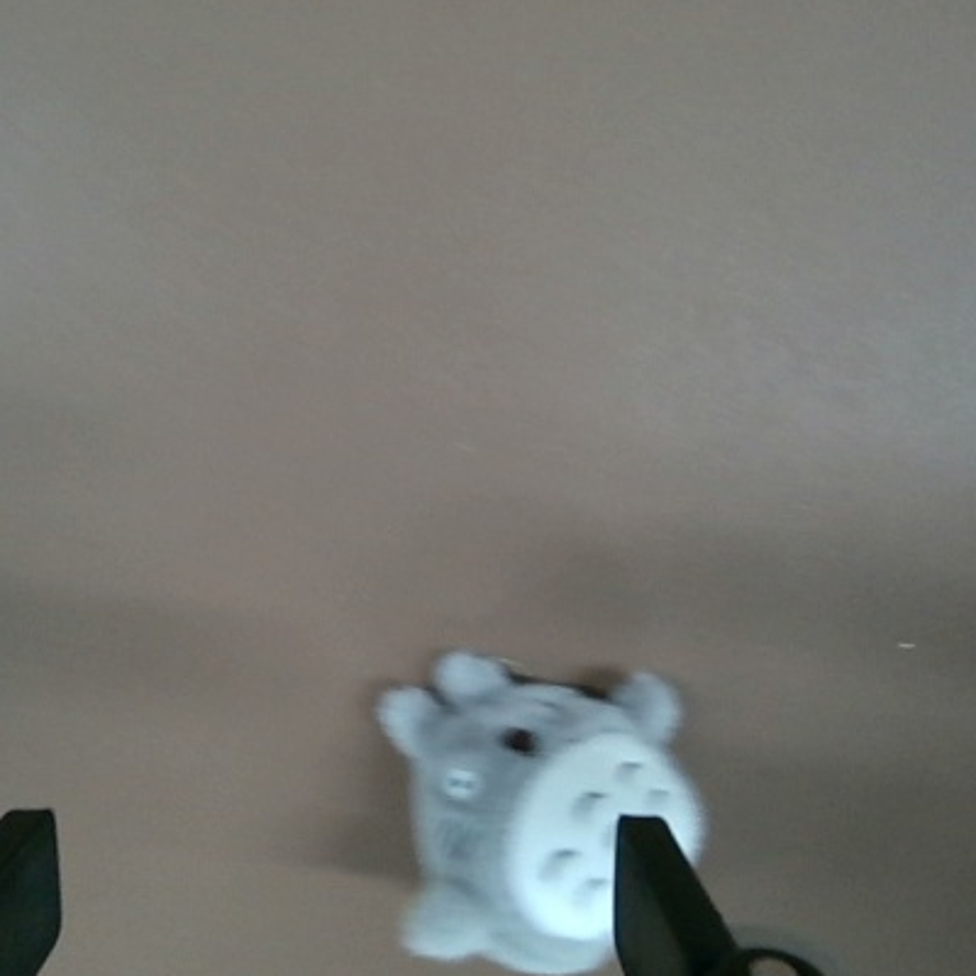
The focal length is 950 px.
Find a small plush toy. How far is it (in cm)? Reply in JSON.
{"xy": [525, 767], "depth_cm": 28.9}
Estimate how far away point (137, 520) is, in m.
0.332
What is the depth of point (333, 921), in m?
0.355
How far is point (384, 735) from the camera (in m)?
0.345
